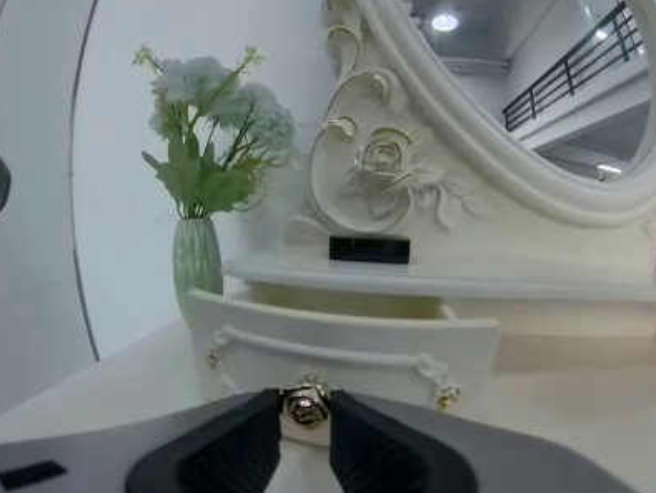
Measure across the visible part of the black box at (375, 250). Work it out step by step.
Physical size ≈ 6.1 cm
Opposite edges: (330, 250), (408, 250)
Apparent size = 408 - 330 = 78 px
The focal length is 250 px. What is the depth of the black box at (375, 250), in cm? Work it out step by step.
Distance from the camera = focal length * physical size / apparent size = 250 * 6.1 / 78 = 19.6 cm
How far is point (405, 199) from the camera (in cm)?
25.4
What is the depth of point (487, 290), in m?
0.136
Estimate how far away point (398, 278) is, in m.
0.151
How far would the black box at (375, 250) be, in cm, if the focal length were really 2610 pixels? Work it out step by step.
Distance from the camera = focal length * physical size / apparent size = 2610 * 6.1 / 78 = 204.1 cm
